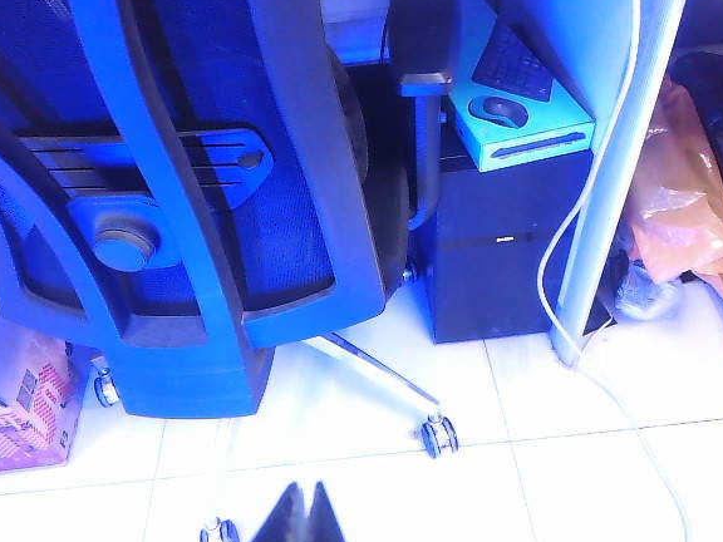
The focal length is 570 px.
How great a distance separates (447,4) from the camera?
639 mm

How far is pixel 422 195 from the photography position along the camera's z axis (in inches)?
29.76

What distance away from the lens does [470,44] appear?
83.7 centimetres

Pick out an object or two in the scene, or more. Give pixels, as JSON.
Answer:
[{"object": "white cable", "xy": [566, 223]}, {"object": "dark computer case", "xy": [507, 249]}, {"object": "chair", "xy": [195, 154]}, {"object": "teal box", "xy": [525, 99]}]

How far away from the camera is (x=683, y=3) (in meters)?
0.552

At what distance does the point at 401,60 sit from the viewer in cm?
60.9

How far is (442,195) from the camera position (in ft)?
2.625
